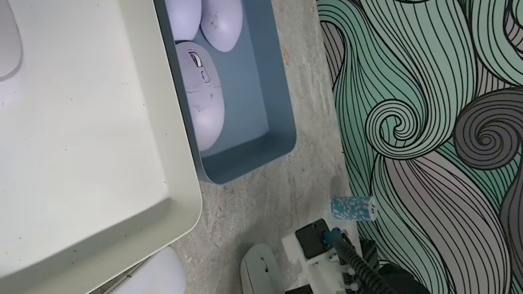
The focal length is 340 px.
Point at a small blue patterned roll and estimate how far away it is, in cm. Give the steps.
Location: (350, 208)
Edge pixels: (331, 208), (375, 208)
Size in the image = 375 - 331 = 44 px
Actual size ~ 7.5 cm
Depth = focal length * actual size / size in the image = 340 * 7.5 / 44 = 58.0 cm
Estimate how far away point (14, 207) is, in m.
0.25
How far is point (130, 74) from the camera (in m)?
0.32
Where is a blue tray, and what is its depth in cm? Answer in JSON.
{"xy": [257, 138], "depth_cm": 46.3}
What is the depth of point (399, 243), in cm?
71.3
